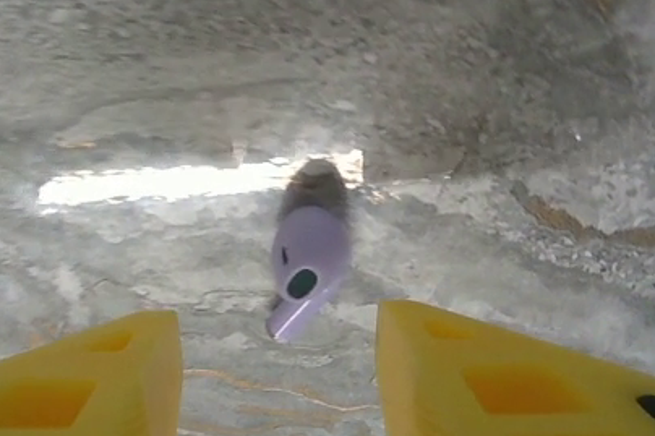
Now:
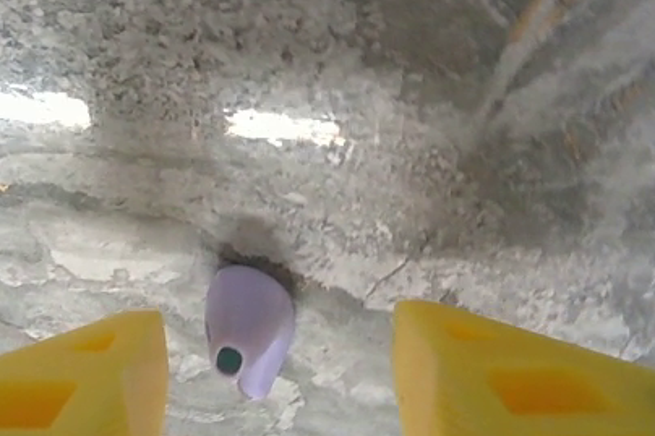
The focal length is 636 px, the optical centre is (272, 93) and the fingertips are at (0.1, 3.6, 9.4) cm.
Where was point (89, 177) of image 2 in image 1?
[160, 120]
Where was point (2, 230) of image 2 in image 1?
[97, 187]
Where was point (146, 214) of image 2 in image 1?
[216, 148]
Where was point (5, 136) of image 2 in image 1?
[84, 94]
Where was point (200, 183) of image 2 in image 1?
[256, 107]
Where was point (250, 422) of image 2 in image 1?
[357, 359]
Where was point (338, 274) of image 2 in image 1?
[403, 180]
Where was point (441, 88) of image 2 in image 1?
out of view
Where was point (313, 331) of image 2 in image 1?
[394, 247]
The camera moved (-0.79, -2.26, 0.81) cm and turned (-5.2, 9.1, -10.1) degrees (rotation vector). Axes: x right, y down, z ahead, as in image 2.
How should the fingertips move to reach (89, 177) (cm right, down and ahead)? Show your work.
Same point in image 1: (160, 120)
Lens distortion: small
Without the rotation = (160, 120) rotated by (5.2, -9.1, 10.1) degrees = (54, 32)
Shift in y = 32 - 177 = -145 px
Pixels from centre = 32 - 93 = -61 px
Depth = (focal length * move down - pixels from centre * move ahead) / shift = (636 * (-2.26) - (-61) * 0.81) / (-145) = (-1437.36 - (-49.41)) / (-145) = -1387.95 / (-145) = 9.6 cm
Right of the camera = (x - centre x) * depth / focal length = (89 - 272) * 9.6 / 636 = -2.8 cm
Down from the camera = (y - centre y) * depth / focal length = (177 - 93) * 9.6 / 636 = 1.3 cm
Offset = (right, down, depth) - fingertips = (-2.8, 1.3, 9.6) - (0.1, 3.6, 9.4) = (-2.9, -2.3, 0.2) cm
If I closed now, would that point be between the fingertips? no
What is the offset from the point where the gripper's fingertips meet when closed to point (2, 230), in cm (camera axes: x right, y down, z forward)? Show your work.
Same point in image 1: (97, 187)
Lens distortion: small
Without the rotation = (97, 187) rotated by (5.2, -9.1, 10.1) degrees = (-25, 90)
Shift in y = 90 - 230 = -140 px
Pixels from centre = 90 - 93 = -3 px
Depth = (focal length * move down - pixels from centre * move ahead) / shift = (636 * (-2.26) - (-3) * 0.81) / (-140) = (-1437.36 - (-2.43)) / (-140) = -1434.93 / (-140) = 10.2 cm
Right of the camera = (x - centre x) * depth / focal length = (2 - 272) * 10.2 / 636 = -4.3 cm
Down from the camera = (y - centre y) * depth / focal length = (230 - 93) * 10.2 / 636 = 2.2 cm
Offset = (right, down, depth) - fingertips = (-4.3, 2.2, 10.2) - (0.1, 3.6, 9.4) = (-4.4, -1.4, 0.8) cm
If I closed now, would that point be between the fingertips? maybe
